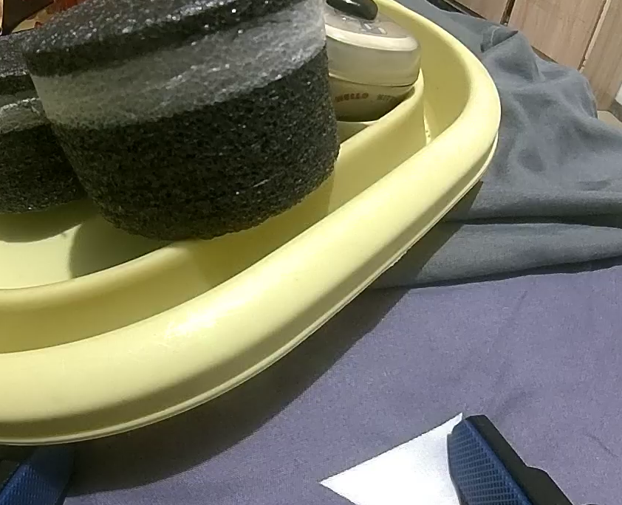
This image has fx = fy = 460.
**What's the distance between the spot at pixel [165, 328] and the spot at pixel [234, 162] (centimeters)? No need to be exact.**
4 centimeters or so.

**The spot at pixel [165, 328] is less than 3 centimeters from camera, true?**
No

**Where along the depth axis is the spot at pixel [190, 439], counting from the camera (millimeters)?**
107 millimeters from the camera.

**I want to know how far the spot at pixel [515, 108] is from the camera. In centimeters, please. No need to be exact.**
Its depth is about 21 centimeters.

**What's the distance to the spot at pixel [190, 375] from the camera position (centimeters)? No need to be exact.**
Maybe 7 centimeters.

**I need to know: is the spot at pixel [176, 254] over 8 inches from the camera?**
No

